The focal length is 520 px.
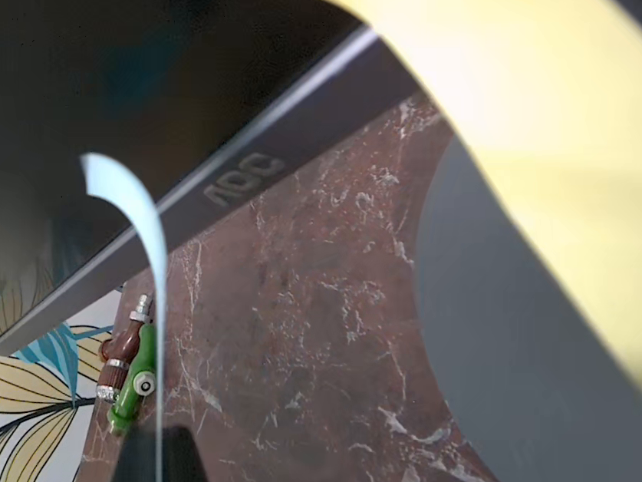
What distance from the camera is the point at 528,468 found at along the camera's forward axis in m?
0.234

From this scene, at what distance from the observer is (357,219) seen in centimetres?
35.6

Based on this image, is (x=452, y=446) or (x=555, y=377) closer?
(x=555, y=377)

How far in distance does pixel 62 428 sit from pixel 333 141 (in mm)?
724

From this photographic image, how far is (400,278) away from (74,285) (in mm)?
192

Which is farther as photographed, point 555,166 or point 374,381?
point 374,381

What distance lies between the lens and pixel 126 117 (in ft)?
0.282

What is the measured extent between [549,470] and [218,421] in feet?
0.824

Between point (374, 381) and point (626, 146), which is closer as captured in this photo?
point (626, 146)

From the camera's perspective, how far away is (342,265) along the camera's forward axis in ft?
1.167

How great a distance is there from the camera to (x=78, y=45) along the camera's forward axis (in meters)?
0.068

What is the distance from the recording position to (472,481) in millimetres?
263

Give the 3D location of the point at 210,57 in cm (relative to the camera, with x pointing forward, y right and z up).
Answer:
(7.5, -1.6, 2.6)

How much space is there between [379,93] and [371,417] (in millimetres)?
248

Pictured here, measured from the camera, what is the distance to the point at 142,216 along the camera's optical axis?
4.77 inches

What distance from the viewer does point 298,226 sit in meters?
0.402

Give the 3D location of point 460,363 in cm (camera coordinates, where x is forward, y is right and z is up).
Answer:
(26.3, 5.4, -4.6)

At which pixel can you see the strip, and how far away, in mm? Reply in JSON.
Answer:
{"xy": [138, 212], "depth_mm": 120}
